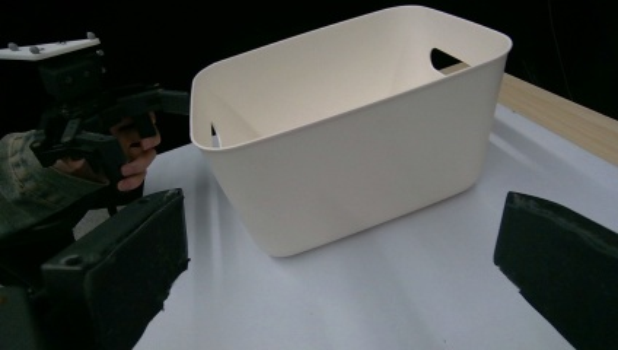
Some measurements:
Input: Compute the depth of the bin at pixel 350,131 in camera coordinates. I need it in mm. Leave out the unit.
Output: 226
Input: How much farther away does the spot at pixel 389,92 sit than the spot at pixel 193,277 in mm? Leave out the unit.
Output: 100
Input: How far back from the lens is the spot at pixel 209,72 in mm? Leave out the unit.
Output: 342
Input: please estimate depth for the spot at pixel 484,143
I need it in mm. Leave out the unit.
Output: 282
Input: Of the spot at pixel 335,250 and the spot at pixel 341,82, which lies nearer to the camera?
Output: spot at pixel 335,250
